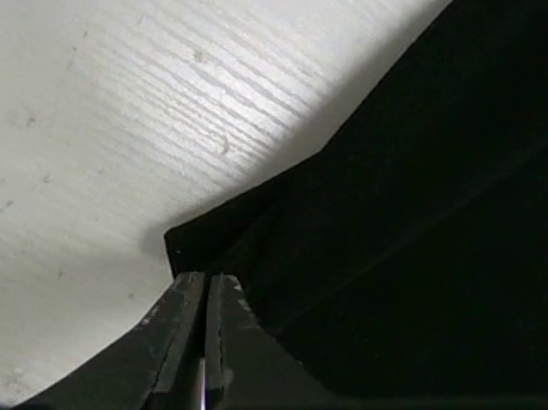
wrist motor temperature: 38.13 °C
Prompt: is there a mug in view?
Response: No, there's no mug in view.

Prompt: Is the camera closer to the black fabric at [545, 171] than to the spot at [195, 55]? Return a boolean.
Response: False

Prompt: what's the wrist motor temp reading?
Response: 38.13 °C

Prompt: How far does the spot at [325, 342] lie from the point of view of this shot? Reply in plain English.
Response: Measured from the camera, the spot at [325, 342] is 20.2 centimetres away.

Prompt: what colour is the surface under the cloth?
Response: It's an off-white, light grey colour.

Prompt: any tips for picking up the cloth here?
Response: Pinch it at an edge or corner and lift slowly so it doesn't slip or bunch up.

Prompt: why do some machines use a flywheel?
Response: A flywheel stores rotational energy and smooths out changes in speed.

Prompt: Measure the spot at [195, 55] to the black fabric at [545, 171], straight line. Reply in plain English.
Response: The distance separating the spot at [195, 55] and the black fabric at [545, 171] is roughly 12.6 centimetres.

